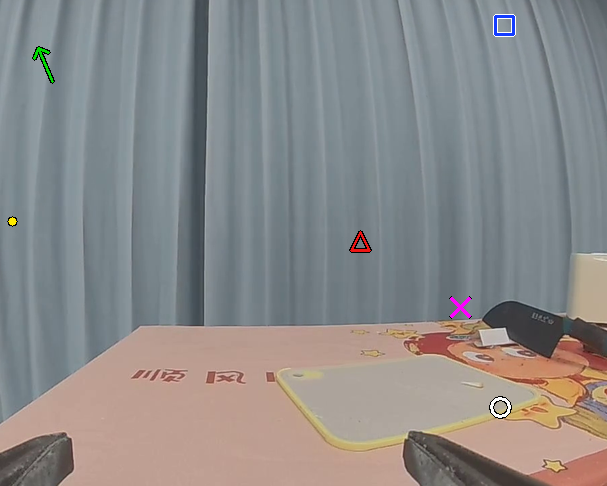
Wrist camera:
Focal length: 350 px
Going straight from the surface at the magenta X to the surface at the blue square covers 1.30 metres.
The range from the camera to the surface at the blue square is 1.44 metres.
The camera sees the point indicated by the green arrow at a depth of 1.09 metres.
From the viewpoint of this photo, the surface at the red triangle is 1.27 metres away.
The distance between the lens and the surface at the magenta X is 1.34 metres.
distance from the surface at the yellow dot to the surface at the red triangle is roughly 1.33 metres
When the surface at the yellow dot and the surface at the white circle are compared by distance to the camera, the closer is the surface at the white circle.
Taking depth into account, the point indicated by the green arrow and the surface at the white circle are 1.78 metres apart.
